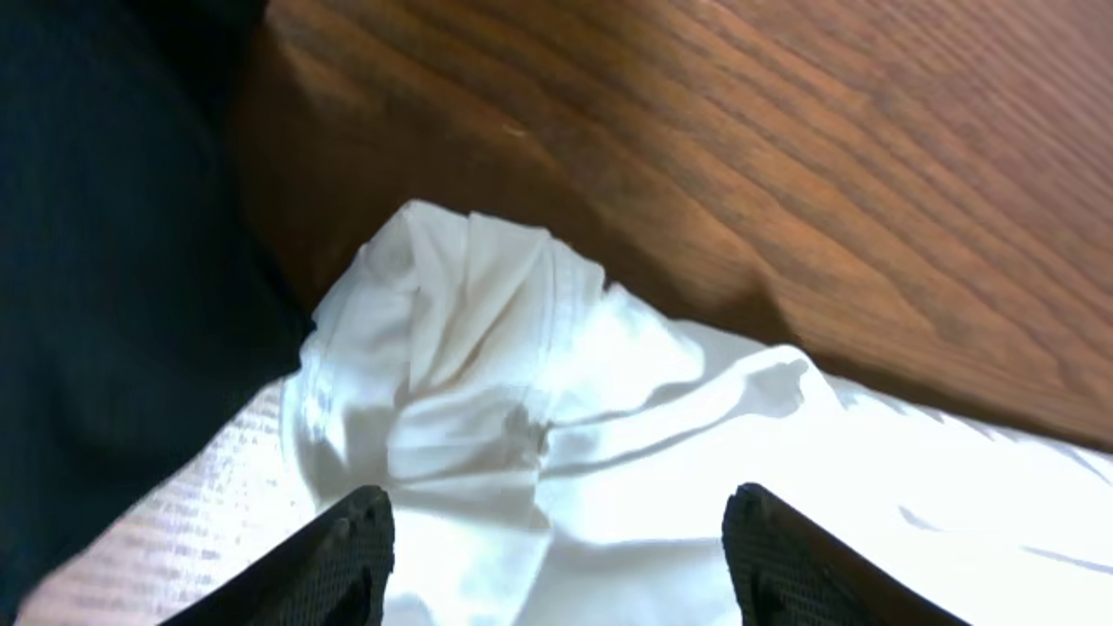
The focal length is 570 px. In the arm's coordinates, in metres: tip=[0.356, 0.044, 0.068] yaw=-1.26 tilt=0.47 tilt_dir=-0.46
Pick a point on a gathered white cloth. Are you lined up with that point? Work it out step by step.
Gathered white cloth: pixel (562, 419)
Where the gripper would land: (473, 399)
Error right in the picture: about 0.028 m
Error up in the picture: about -0.009 m
Picture right, in the arm's axes = (cos(yaw), sin(yaw)) = (cos(-1.26), sin(-1.26)) = (0.306, -0.952)
Picture up, in the arm's axes = (-sin(yaw), cos(yaw)) = (0.952, 0.306)
Move = error right * picture right + error up * picture up = 0.028 * (0.306, -0.952) + (-0.009) * (0.952, 0.306) = (0.000, -0.029) m
New position = tip + move = (0.356, 0.044) + (0.000, -0.029) = (0.356, 0.015) m
Distance to move = sqrt(0.000^2 + (-0.029)^2) = 0.029 m
Lined up (within 0.02 m)? 0.029 >= 0.02, so no
